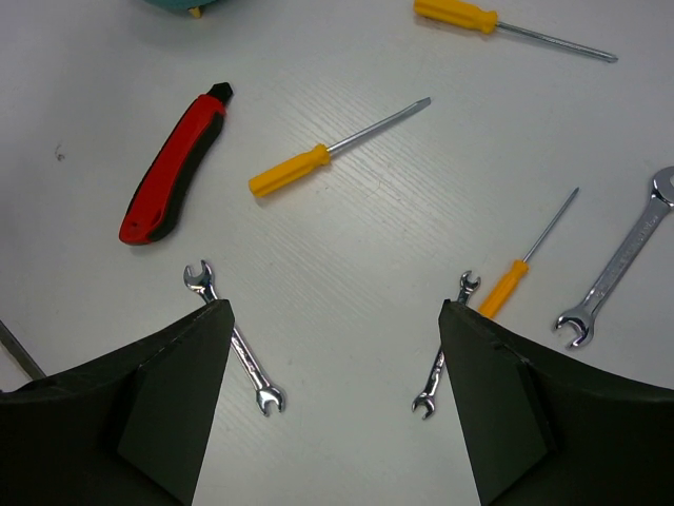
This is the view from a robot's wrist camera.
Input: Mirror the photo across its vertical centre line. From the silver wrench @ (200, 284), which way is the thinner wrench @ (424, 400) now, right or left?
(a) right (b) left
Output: (b)
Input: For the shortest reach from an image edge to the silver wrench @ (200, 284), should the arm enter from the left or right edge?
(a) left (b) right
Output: (a)
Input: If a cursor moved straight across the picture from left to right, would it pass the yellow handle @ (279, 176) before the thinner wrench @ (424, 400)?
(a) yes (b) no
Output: (a)
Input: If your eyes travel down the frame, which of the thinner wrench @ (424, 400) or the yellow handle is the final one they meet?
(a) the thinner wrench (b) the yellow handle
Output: (a)
